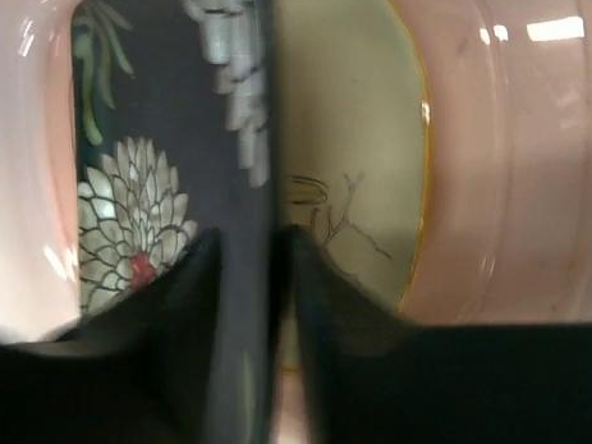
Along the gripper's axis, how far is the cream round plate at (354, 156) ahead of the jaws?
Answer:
Roughly 2.7 in.
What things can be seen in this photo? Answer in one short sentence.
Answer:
There is a dark item with a flower design, a cream item with a gold rim and thin branch-like lines, a glossy pink surface around them, and blurry dark gripper fingers.
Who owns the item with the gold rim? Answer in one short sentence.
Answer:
I can't tell who owns it from the photo.
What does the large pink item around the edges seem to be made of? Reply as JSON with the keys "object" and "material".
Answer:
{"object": "large pink item", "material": "shiny, smooth material, possibly plastic or glazed ceramic"}
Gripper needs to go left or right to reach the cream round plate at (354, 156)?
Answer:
Right.
